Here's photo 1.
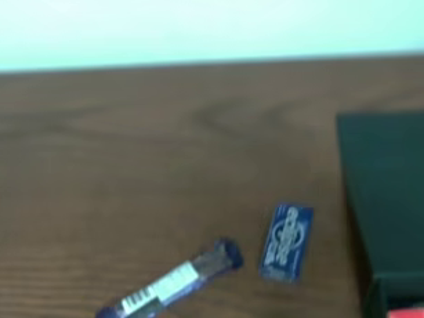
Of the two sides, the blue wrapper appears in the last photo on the right.
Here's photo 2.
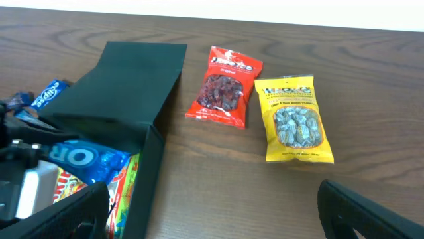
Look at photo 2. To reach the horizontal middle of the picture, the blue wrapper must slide right.
